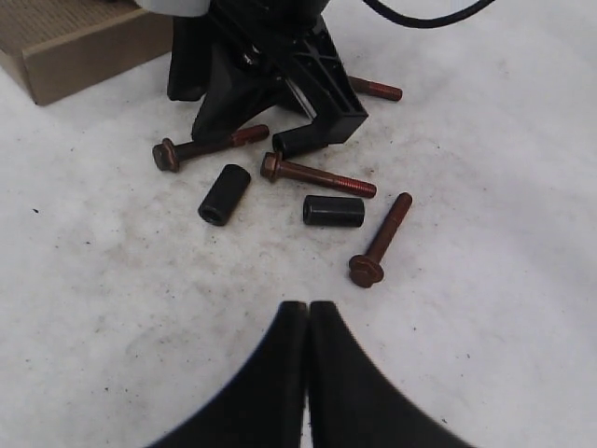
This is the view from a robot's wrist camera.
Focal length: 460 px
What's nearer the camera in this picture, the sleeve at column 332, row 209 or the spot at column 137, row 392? the spot at column 137, row 392
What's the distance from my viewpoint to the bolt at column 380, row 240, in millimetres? 269 millimetres
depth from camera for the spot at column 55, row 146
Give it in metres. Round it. 0.27 metres
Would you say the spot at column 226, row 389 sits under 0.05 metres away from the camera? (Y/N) N
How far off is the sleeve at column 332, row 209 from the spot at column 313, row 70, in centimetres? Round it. 9 centimetres
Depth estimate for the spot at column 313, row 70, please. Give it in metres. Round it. 0.20 metres
